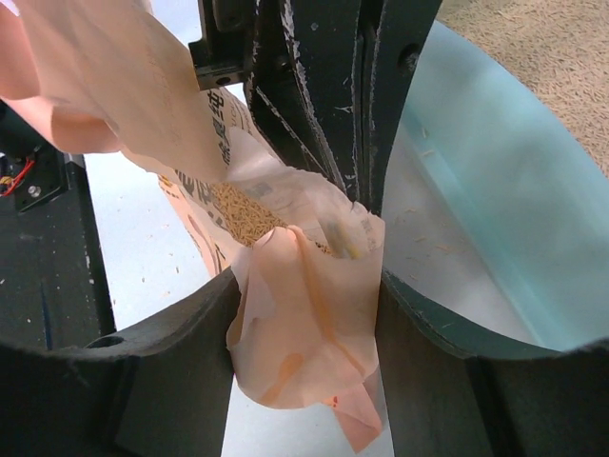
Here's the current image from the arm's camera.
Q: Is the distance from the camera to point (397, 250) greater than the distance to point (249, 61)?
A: Yes
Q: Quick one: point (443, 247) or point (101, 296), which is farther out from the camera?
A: Point (101, 296)
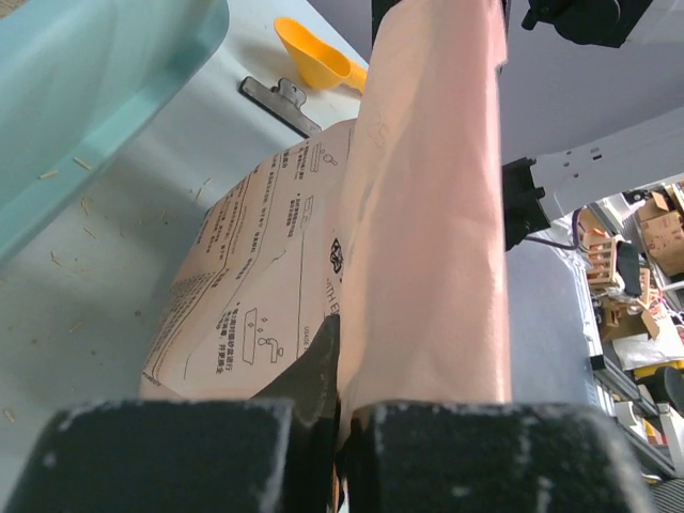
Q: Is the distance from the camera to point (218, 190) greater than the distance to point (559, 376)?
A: No
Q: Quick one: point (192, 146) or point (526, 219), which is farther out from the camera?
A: Point (526, 219)
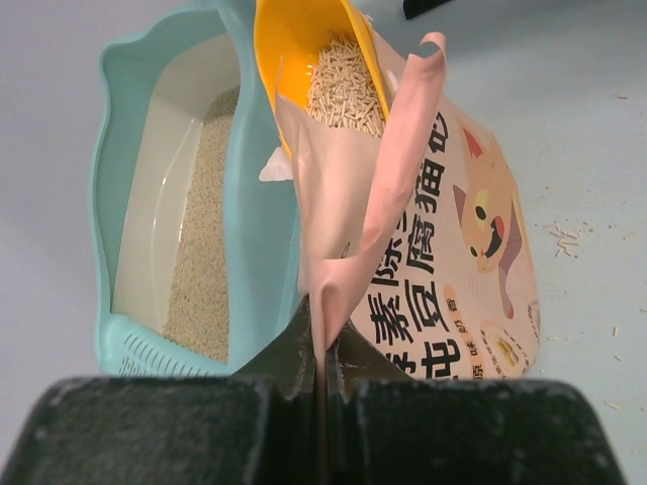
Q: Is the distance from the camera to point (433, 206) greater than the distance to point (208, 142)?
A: No
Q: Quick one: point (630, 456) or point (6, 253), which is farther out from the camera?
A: Point (6, 253)
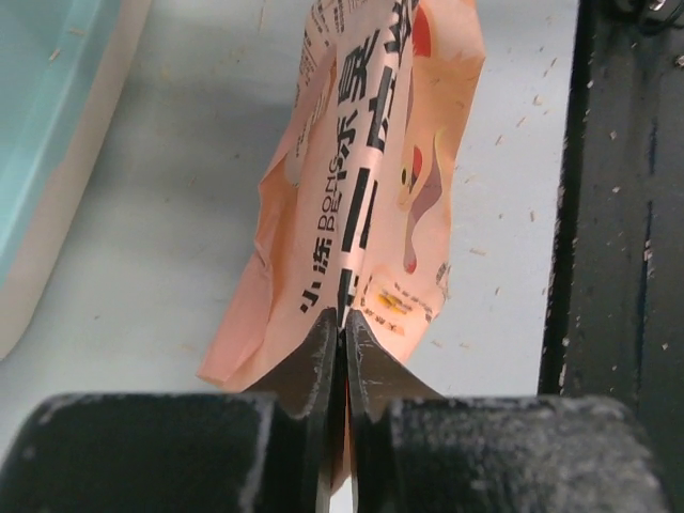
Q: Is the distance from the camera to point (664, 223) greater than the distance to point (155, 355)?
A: Yes
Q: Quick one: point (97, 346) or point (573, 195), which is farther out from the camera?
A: Point (573, 195)
